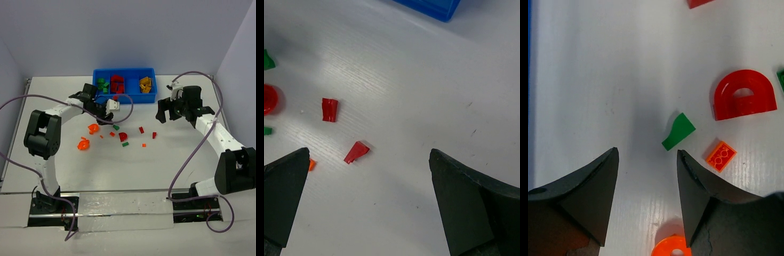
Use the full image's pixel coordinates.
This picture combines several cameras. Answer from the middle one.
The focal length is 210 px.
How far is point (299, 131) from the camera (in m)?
0.311
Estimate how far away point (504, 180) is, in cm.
26.2
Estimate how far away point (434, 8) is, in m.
0.259
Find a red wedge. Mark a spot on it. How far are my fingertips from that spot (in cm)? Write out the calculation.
Where the fingertips would meet: at (368, 153), depth ≈ 14.9 cm
Red wedge: at (356, 152), depth ≈ 28.2 cm
Forward = object depth - fingertip depth = 28.2 - 14.9 = 13.3 cm
Right of the fingertips ≈ -2.1 cm
Down from the fingertips ≈ 1.5 cm
Straight-line distance = √(forward² + right² + down²) = √(13.3² + (-2.1)² + 1.5²) = 13.5 cm
